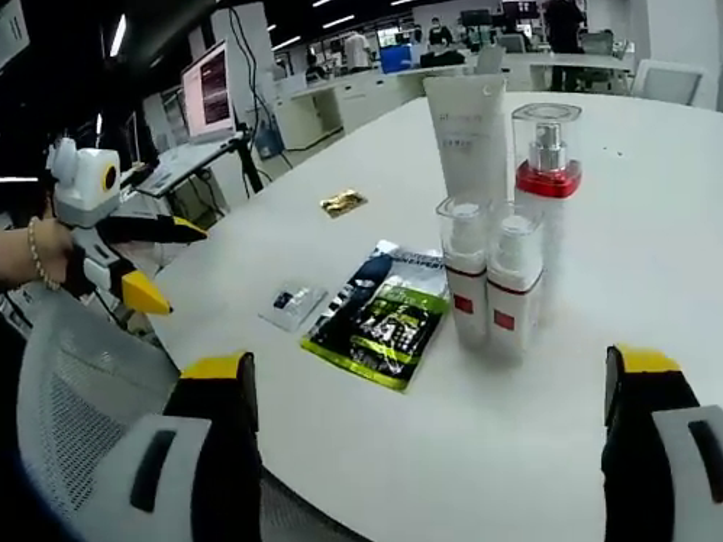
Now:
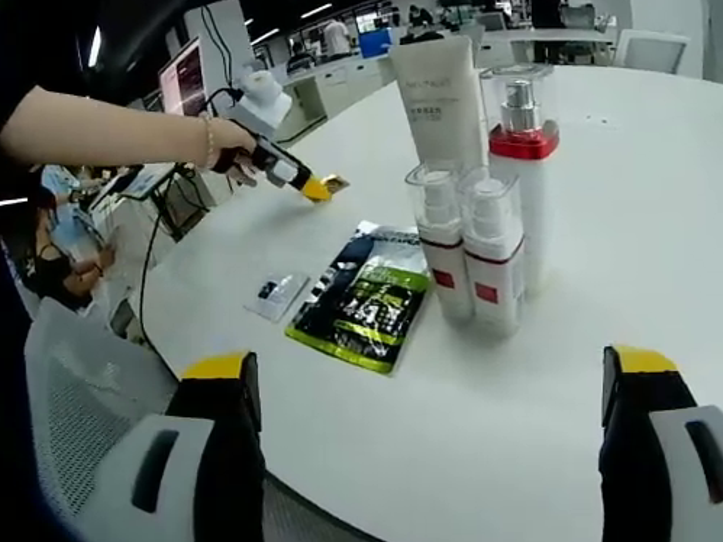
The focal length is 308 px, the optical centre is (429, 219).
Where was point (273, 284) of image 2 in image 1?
[289, 295]
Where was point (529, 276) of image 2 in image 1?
[544, 304]
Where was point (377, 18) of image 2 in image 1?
[398, 33]
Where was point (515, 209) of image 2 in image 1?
[537, 244]
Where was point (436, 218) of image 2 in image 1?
[462, 248]
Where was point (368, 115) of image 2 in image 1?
[388, 132]
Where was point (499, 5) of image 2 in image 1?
[519, 27]
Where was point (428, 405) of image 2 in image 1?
[439, 422]
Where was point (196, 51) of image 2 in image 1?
[221, 54]
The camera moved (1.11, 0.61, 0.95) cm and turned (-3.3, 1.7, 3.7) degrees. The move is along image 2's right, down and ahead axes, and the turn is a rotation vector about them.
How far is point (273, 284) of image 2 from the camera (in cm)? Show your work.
Match in image 1: (289, 295)
Lens distortion: too large to triangulate
Depth ≈ 30.9 cm
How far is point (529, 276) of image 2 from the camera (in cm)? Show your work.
Match in image 1: (544, 304)
Lens distortion: too large to triangulate
Depth ≈ 21.3 cm
